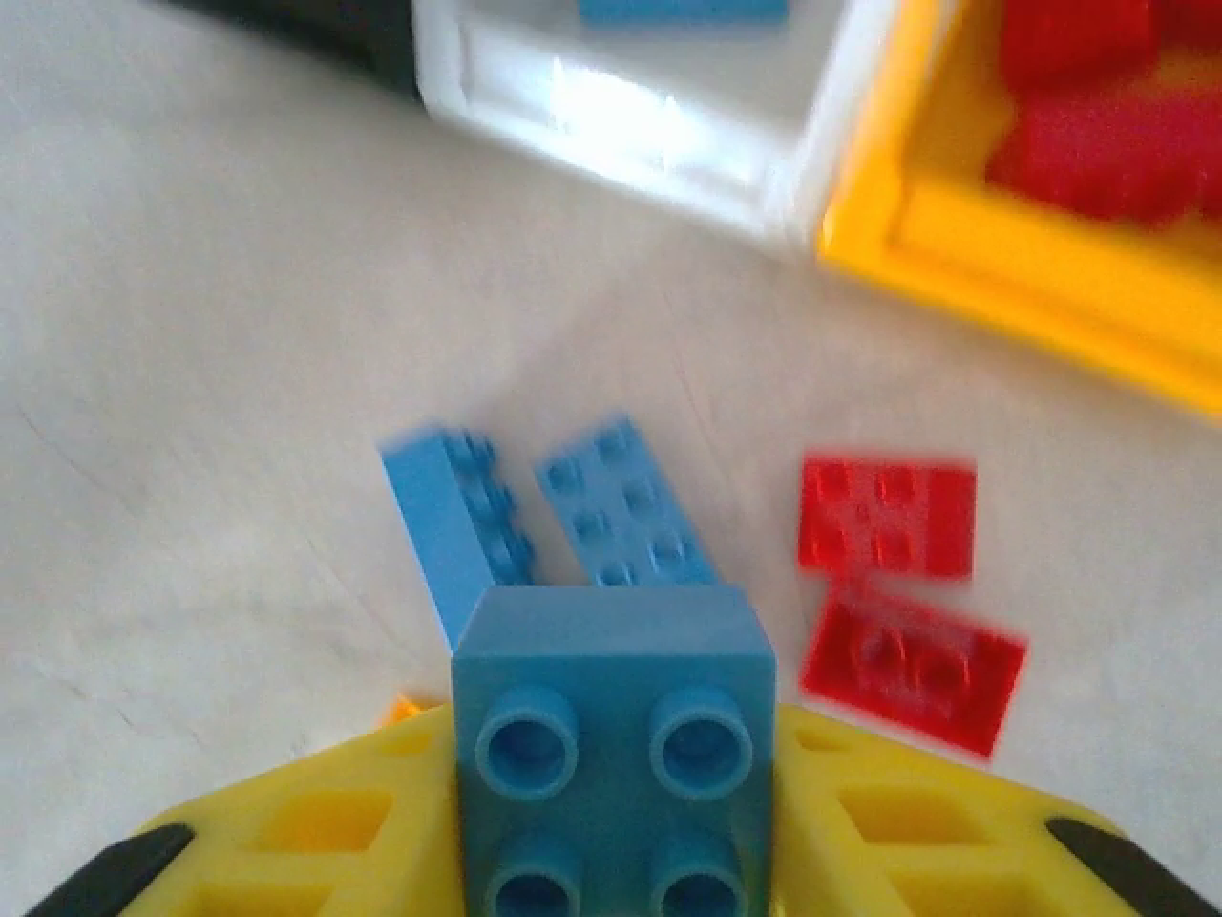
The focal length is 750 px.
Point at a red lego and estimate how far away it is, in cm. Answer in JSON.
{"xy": [909, 663], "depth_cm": 18.9}
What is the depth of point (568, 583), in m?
0.229
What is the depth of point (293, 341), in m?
0.256
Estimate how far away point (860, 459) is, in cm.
19.5
